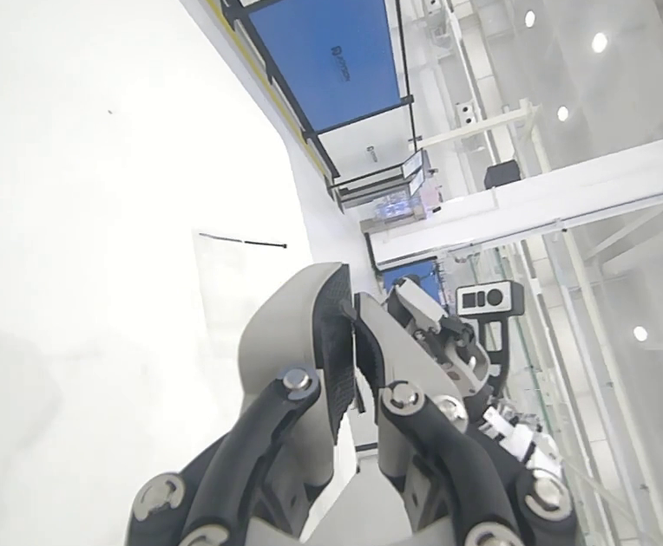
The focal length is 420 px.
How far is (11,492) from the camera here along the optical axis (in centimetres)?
15.7

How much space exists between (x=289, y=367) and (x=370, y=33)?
2.950m

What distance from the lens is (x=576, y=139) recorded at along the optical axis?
3.860 m

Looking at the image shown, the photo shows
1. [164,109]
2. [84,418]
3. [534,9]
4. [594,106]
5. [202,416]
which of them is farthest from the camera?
[534,9]

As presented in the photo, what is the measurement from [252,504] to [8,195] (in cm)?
20.4

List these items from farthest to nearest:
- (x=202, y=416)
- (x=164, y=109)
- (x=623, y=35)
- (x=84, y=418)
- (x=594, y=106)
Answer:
(x=594, y=106) > (x=623, y=35) > (x=164, y=109) > (x=202, y=416) > (x=84, y=418)

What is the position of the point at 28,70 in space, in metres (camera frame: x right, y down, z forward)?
(-0.166, -0.111, 0.226)

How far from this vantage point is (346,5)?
7.844ft

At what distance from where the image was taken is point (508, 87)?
15.068 feet

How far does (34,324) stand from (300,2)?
266.1 centimetres

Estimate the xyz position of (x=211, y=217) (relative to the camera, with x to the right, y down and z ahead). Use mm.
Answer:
(-116, -53, 392)

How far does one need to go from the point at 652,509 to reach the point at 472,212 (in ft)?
11.715

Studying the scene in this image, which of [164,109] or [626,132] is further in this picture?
[626,132]

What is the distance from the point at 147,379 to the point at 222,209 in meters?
0.218

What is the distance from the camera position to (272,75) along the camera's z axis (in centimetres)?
276.7

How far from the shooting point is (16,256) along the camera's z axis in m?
0.191

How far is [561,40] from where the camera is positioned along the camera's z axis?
3756 mm

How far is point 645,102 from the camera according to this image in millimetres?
3063

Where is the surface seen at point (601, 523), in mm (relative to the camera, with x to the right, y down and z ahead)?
(3050, 2821, 4148)

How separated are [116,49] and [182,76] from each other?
9.9 cm

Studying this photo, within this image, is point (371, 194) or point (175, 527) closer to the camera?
point (175, 527)

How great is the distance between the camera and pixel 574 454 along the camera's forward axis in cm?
447.6

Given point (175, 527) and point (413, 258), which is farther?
point (413, 258)
